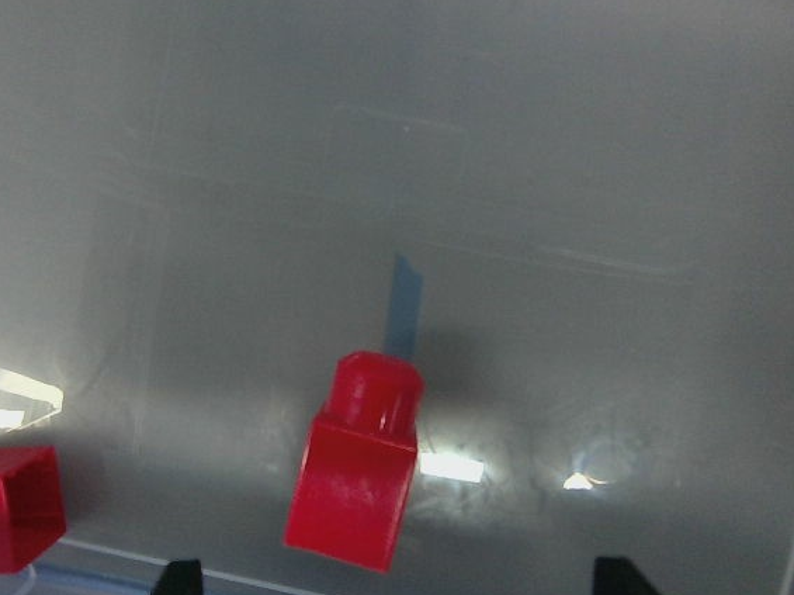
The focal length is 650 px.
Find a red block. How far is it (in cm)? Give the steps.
Position in the image: (349, 504)
Edges: (335, 557), (384, 356)
Span in the image = sqrt((384 - 335)**2 + (557 - 356)**2) = 207 px
Real span ~ 5.9 cm
Distance from the camera = focal length * real span / span in the image = 650 * 5.9 / 207 = 18.5 cm
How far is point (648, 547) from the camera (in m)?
0.214
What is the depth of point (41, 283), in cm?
22.0
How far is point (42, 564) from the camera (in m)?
0.232
